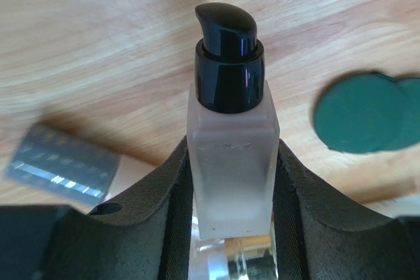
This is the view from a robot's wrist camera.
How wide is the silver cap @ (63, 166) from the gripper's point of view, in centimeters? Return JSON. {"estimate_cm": 3.0}
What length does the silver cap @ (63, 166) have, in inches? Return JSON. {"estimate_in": 1.8}
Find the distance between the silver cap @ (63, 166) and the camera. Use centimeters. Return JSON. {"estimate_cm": 16.5}
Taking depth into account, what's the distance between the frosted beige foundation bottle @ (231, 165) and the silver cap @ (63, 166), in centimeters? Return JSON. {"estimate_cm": 9.7}
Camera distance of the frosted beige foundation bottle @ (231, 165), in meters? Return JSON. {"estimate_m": 0.119}
